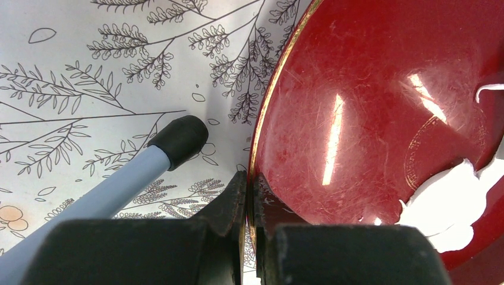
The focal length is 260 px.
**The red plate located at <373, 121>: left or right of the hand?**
I'd say right.

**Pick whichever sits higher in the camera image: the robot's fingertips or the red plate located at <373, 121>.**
In the camera image, the red plate located at <373, 121> appears higher than the robot's fingertips.

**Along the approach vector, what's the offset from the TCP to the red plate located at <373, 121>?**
Around 1.2 in to go.

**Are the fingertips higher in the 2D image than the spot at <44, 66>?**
No.

